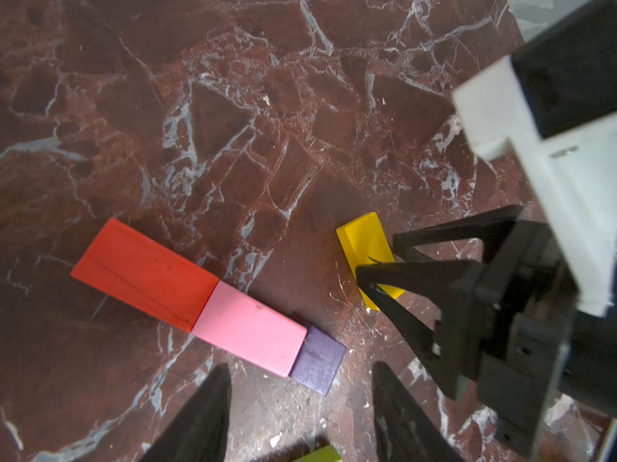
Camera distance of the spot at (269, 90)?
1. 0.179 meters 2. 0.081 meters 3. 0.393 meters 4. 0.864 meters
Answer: 1. 0.179 meters
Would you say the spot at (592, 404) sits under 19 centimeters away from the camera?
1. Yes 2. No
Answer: 1. Yes
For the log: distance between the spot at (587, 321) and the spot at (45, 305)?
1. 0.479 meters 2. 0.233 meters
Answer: 2. 0.233 meters
